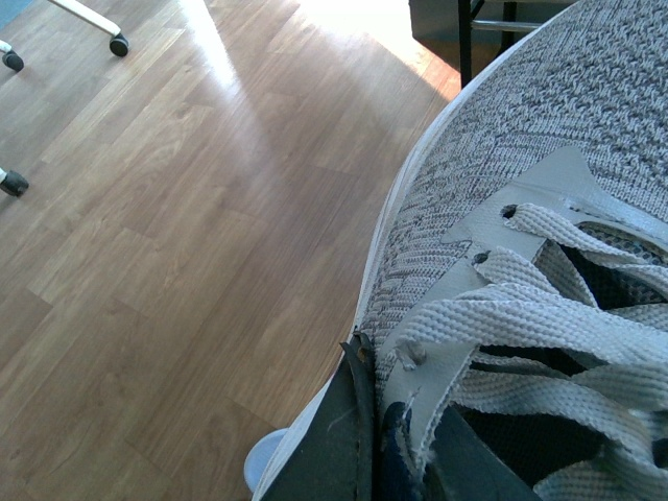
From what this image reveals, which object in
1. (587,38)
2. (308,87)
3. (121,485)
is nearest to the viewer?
(587,38)

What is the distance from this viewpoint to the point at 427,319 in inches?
3.02

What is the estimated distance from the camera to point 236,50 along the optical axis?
43.48 inches

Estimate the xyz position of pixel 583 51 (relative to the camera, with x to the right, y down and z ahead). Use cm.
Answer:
(7.3, -6.0, 12.1)

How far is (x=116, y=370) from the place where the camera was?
2.246ft

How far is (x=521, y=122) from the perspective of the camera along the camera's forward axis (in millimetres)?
115

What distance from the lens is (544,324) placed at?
6.8 cm

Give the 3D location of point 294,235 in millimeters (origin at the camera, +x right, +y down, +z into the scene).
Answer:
(-66, -36, 712)

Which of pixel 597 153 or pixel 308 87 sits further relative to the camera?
pixel 308 87

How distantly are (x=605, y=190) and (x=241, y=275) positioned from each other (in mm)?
646

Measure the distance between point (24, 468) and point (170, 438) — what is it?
0.841 feet

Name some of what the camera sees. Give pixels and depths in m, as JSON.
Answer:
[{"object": "grey sneaker", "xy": [543, 146], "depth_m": 0.108}]

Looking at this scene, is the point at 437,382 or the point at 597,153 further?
the point at 597,153

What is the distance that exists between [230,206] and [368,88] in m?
0.376

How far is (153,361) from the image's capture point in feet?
2.204

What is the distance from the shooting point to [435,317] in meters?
0.076

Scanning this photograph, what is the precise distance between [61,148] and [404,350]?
4.202ft

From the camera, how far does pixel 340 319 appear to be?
2.012 feet
